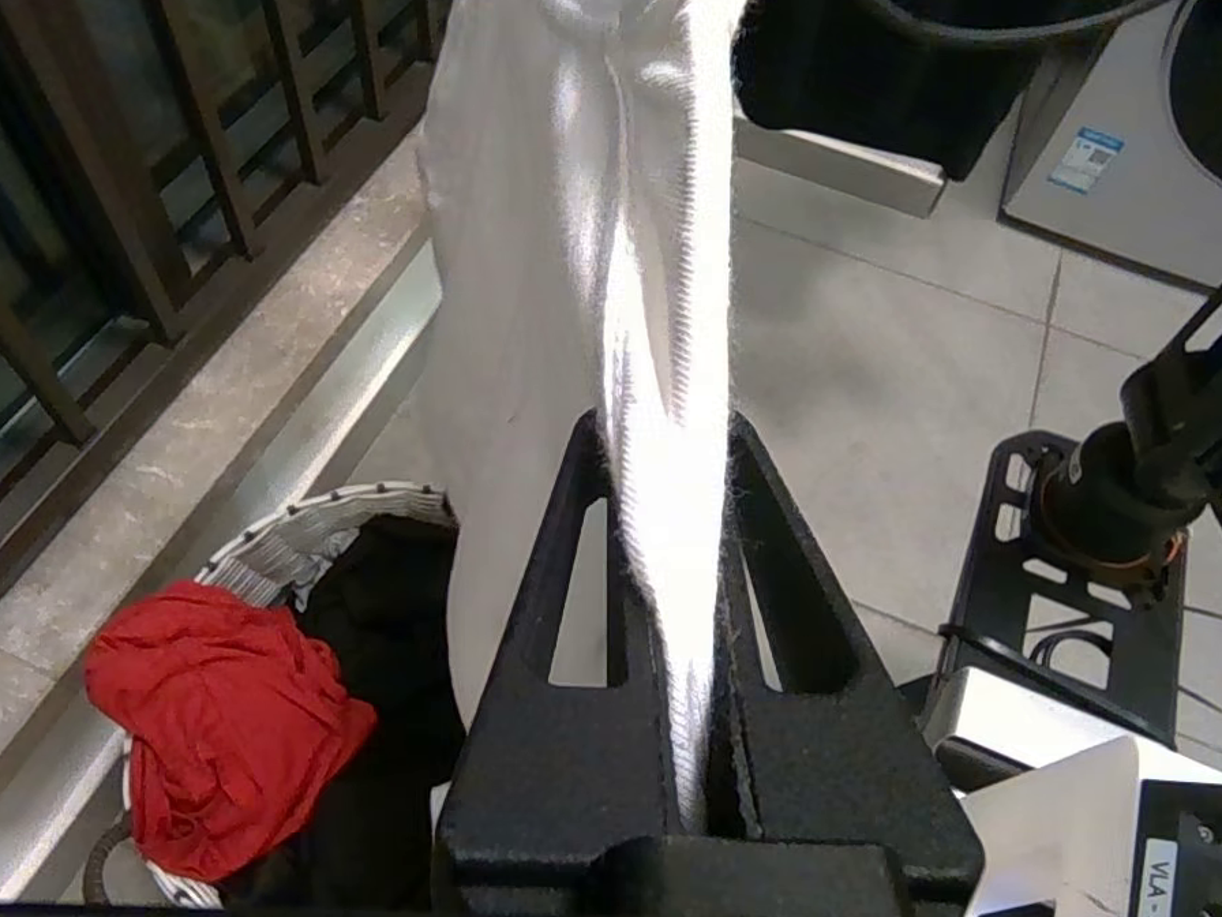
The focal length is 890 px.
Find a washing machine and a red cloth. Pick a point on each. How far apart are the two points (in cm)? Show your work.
Washing machine: at (1196, 120), depth ≈ 137.0 cm
Red cloth: at (207, 677), depth ≈ 68.2 cm
Gap in the image plane ≈ 143.5 cm
Depth gap = 137.0 − 68.2 = 68.8 cm
Total distance = √(gap in the image plane² + depth gap²) = √(143.5² + 68.8²) = 159.1 cm
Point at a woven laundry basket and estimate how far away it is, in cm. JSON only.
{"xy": [287, 547], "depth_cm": 80.6}
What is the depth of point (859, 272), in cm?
157.2
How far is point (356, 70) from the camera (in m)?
1.088
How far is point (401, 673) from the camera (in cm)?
74.5
